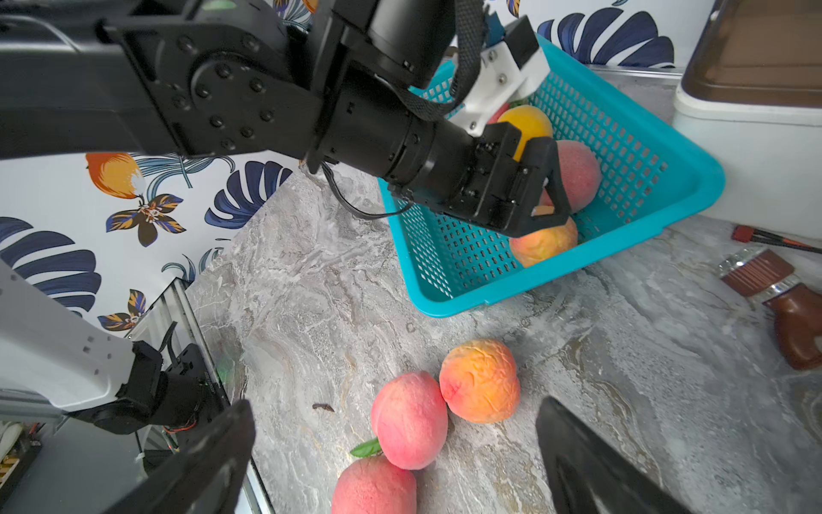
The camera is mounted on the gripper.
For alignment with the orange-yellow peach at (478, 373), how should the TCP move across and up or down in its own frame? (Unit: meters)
right: 0.068 meters / down: 0.112 meters
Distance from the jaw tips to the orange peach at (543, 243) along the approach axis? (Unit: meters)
approximately 0.194 meters
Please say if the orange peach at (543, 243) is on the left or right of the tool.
right
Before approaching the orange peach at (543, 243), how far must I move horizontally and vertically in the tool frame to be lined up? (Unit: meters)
right: 0.140 meters / down: 0.031 meters
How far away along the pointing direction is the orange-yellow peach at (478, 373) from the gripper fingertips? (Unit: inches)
approximately 4.6 inches
